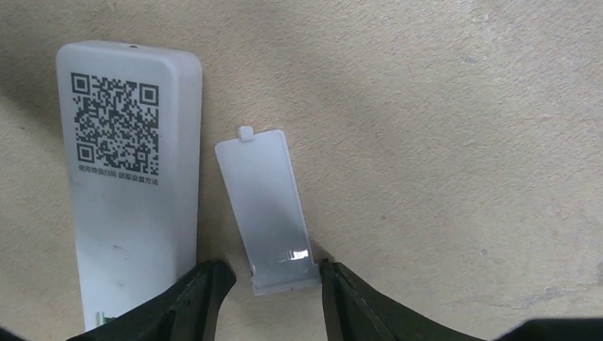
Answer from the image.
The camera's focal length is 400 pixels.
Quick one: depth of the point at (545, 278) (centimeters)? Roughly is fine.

Depth: 16 cm.

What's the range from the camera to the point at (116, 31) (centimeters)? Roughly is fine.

Looks like 12 cm.

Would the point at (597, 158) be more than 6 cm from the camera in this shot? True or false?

True

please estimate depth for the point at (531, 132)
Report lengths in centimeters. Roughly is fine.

I'd estimate 14 cm.

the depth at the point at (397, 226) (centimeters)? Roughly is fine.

Depth: 15 cm.

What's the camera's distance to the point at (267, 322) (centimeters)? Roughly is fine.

16 cm, roughly.

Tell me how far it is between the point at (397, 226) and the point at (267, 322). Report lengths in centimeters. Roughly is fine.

Best guess: 7 cm.

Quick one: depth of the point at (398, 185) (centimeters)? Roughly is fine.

Approximately 14 cm.

